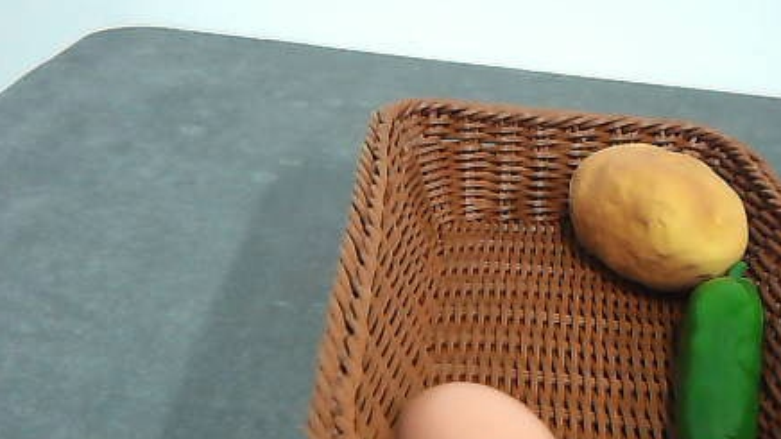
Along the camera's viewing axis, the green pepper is 29.2 cm out.
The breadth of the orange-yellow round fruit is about 8.6 cm.
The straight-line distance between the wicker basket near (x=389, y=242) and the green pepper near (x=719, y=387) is 13.5 cm.
